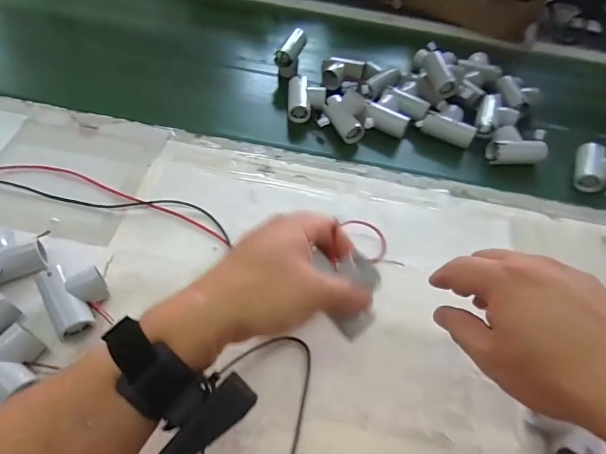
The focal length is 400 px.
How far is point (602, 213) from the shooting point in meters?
0.559

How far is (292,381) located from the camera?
14.98 inches

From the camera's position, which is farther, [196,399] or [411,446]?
[411,446]

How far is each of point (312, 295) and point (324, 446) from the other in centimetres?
17.4

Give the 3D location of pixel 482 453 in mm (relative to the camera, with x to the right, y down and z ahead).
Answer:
(162, 205, 362)

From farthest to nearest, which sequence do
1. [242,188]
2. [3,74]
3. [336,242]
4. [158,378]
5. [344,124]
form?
[3,74] > [344,124] > [242,188] > [336,242] > [158,378]

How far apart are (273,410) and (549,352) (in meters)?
0.240

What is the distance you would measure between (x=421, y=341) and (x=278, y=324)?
20.6cm

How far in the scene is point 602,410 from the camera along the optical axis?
203mm

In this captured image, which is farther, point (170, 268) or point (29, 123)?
point (29, 123)

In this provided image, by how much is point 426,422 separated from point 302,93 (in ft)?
1.559

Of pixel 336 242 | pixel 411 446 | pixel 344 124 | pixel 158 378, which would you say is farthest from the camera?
pixel 344 124

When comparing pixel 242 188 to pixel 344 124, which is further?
pixel 344 124

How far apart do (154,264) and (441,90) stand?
498mm

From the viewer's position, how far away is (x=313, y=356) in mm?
393

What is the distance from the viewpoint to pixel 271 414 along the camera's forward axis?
1.191 ft

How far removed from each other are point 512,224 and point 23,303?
58.0cm

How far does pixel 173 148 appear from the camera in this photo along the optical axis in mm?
542

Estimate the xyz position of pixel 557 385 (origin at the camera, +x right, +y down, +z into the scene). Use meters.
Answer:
(0.137, 0.085, 0.216)

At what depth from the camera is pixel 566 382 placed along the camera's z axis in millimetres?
213

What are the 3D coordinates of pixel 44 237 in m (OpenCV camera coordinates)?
(-0.286, 0.011, 0.431)

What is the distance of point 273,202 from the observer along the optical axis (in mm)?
503

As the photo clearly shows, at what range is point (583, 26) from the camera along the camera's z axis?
0.860 metres
